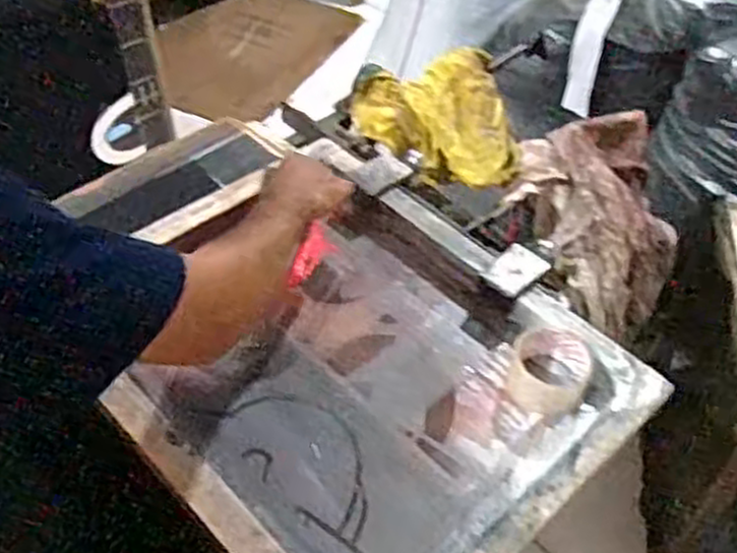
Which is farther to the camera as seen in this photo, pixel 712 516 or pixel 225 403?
pixel 712 516

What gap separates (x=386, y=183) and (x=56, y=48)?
1297 mm

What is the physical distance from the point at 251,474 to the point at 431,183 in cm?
55.8

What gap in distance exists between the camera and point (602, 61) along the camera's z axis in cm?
160.1

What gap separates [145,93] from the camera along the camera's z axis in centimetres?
205.8

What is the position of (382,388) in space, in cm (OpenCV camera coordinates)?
(1.6, 12.5, 89.2)

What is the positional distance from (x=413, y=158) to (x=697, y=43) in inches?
26.96

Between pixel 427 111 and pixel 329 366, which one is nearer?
pixel 329 366

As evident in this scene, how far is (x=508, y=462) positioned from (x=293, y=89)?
1990 millimetres

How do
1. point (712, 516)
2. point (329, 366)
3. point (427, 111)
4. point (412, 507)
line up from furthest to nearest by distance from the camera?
1. point (712, 516)
2. point (427, 111)
3. point (329, 366)
4. point (412, 507)

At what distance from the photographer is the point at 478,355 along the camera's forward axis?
931 mm

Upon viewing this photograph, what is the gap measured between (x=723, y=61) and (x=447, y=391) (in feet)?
3.010

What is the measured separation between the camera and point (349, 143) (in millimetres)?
1141

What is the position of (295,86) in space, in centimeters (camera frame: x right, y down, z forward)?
(-24.2, -62.7, 264.7)

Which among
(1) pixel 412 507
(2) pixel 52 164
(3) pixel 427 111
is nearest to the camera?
(1) pixel 412 507

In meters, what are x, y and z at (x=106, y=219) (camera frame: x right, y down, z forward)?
(-0.352, -0.077, 1.075)

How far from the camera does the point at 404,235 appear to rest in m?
1.038

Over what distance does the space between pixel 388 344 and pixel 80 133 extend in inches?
55.61

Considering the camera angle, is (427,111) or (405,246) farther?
(427,111)

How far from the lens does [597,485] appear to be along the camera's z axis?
5.288 ft

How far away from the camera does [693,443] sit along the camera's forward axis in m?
1.561

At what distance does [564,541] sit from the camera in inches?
62.49

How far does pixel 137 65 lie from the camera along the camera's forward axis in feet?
6.648
